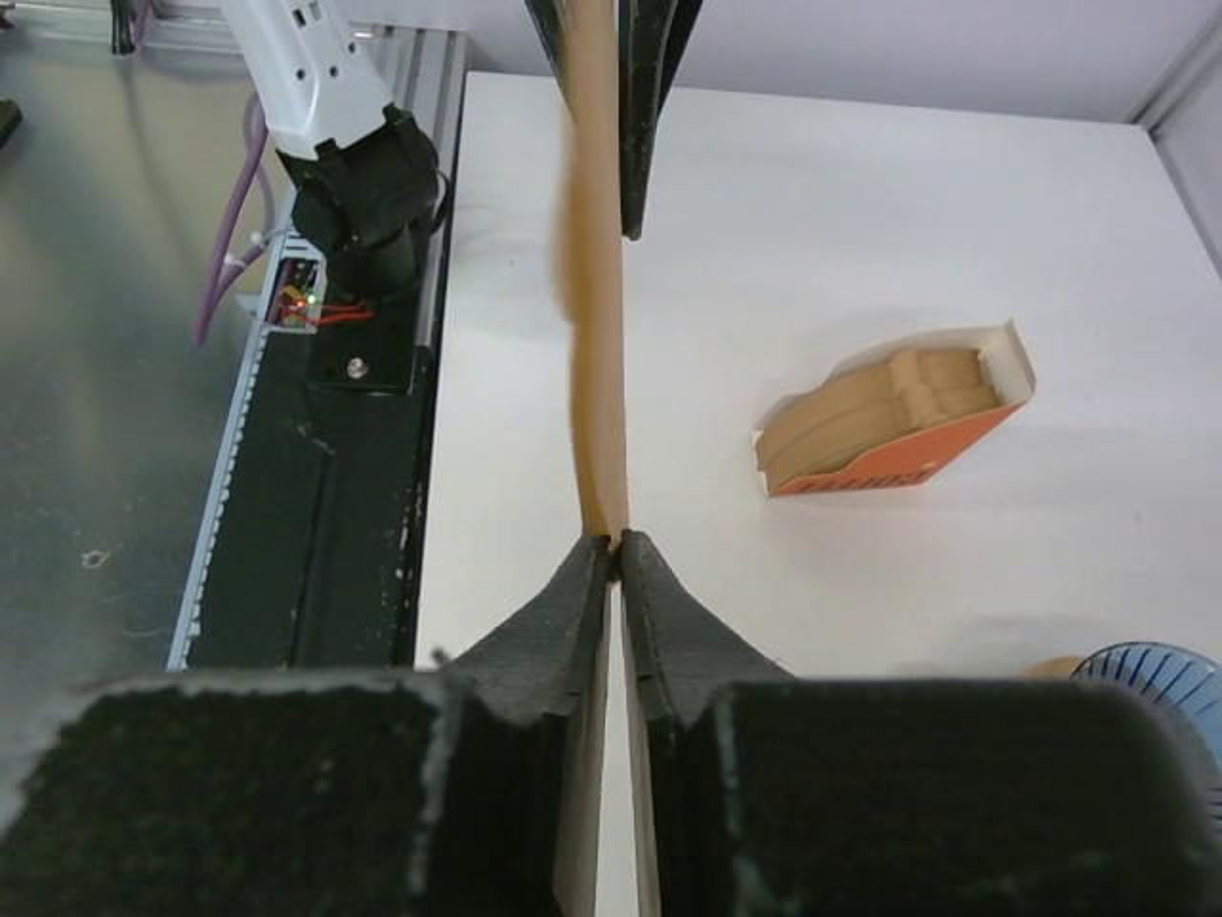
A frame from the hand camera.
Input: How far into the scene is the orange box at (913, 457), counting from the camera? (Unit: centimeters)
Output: 48.7
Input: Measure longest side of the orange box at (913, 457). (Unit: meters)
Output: 0.181
